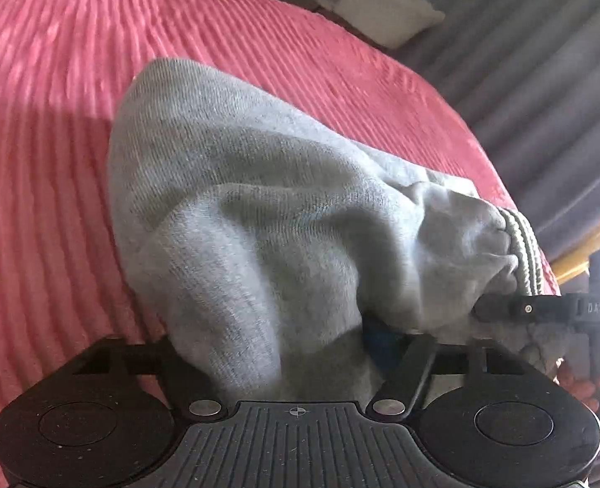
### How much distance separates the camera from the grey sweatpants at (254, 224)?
10.1 cm, roughly.

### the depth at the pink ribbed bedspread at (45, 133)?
12.5 cm, roughly.

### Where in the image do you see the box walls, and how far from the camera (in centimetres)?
I can't spot any box walls.

